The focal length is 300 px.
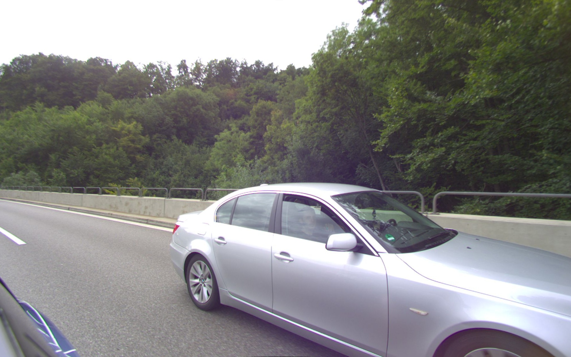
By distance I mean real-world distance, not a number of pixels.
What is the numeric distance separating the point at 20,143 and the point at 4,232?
5914 centimetres

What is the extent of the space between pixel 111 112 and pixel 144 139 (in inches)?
694

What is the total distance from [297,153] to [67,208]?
13901 millimetres

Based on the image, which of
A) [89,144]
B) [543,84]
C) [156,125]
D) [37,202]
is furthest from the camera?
[156,125]

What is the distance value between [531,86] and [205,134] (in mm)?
76514

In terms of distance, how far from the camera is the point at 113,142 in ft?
198

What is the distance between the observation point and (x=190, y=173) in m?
55.2

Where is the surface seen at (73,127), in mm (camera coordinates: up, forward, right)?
(8949, 54227, -37842)

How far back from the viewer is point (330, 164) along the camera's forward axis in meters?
23.7

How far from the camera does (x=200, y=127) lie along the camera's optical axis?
78077 mm

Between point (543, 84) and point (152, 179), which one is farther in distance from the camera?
point (152, 179)

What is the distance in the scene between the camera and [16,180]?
42.4 m

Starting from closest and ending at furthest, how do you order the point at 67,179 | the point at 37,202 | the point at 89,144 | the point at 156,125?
the point at 37,202 < the point at 67,179 < the point at 89,144 < the point at 156,125

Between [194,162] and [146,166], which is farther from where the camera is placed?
[146,166]

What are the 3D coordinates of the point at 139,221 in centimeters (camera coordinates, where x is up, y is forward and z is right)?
(-161, 1128, -538)

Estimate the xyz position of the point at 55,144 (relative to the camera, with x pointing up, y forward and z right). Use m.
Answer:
(5.69, 53.06, -40.37)

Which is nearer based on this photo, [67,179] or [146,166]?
[67,179]

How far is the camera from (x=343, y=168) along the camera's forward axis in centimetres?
2987

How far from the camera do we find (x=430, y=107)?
9.15m

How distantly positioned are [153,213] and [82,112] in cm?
7609

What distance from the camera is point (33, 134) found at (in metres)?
58.2

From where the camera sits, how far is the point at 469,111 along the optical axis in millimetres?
8446

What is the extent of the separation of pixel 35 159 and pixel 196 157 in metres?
28.1
